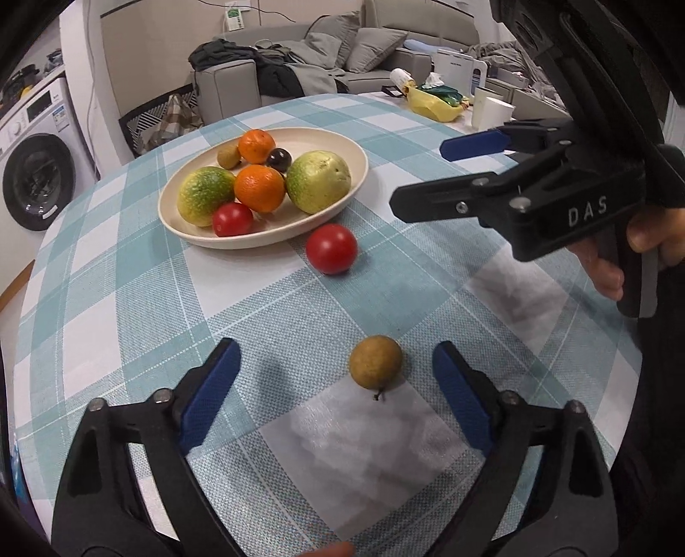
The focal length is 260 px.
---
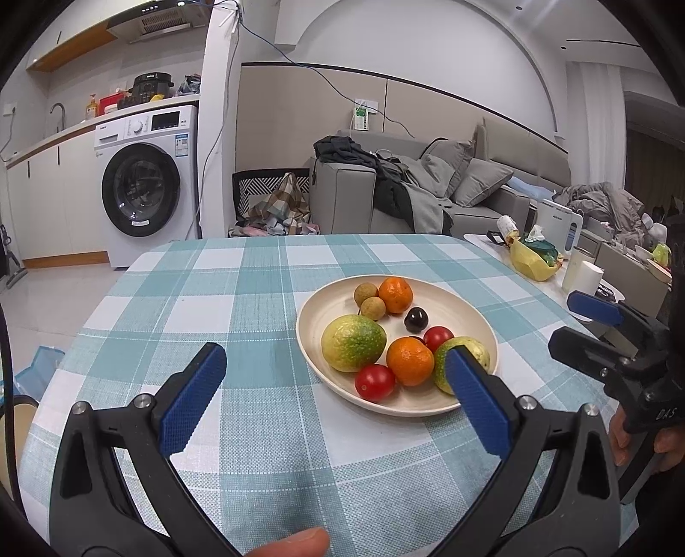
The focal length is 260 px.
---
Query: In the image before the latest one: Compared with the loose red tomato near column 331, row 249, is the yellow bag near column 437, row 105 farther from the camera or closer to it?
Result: farther
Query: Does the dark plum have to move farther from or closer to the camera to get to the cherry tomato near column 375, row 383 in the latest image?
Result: closer
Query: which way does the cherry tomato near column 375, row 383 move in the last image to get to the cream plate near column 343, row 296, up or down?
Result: up
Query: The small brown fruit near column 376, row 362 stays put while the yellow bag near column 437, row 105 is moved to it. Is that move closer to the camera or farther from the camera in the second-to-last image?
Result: closer
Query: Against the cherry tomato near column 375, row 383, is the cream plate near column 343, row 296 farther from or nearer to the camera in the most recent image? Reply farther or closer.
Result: farther
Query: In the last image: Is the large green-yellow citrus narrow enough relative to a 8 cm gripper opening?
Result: yes
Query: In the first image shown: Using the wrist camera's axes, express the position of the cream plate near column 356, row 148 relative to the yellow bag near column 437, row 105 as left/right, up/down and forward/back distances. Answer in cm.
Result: 25.9 cm left, 32.8 cm down and 34.3 cm back
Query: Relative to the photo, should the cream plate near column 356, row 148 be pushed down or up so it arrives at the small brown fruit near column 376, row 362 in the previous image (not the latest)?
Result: down
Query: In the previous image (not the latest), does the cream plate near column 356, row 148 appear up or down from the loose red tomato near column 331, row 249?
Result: up
